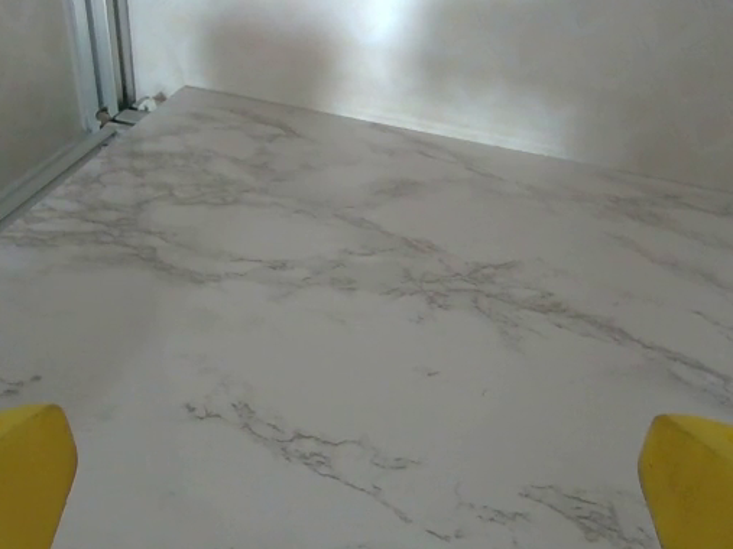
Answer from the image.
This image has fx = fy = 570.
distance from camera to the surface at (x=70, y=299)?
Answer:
0.270 metres.
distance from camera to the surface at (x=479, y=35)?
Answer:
0.435 metres.
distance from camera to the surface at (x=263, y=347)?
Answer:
0.264 metres.
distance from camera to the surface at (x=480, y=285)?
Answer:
0.327 metres.
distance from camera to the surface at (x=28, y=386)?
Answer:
0.227 metres.
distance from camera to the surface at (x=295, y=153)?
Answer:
0.423 metres.
